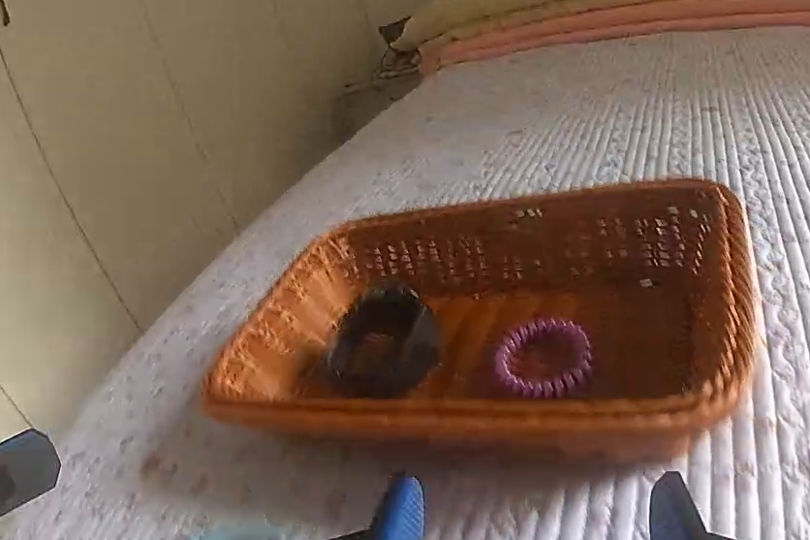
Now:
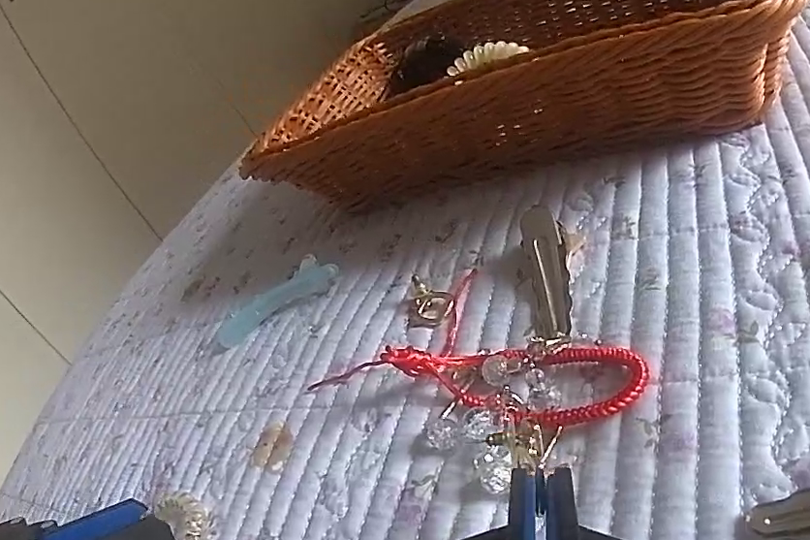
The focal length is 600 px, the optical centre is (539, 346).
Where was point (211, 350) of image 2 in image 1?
out of view
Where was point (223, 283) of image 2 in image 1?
[181, 475]
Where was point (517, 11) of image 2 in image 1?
[480, 241]
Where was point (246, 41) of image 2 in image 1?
[229, 99]
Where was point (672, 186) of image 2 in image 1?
[587, 530]
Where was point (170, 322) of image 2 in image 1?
[130, 496]
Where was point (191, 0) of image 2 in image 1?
[181, 50]
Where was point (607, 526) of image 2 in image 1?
out of view
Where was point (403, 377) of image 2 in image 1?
out of view
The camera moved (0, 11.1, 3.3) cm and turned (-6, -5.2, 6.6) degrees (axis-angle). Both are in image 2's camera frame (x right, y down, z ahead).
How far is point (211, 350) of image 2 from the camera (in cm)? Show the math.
Same point in image 1: out of view, so can't triangulate
Depth ≈ 28.2 cm
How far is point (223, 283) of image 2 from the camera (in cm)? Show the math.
Same point in image 1: (181, 475)
Lens distortion: too large to triangulate
Depth ≈ 33.2 cm
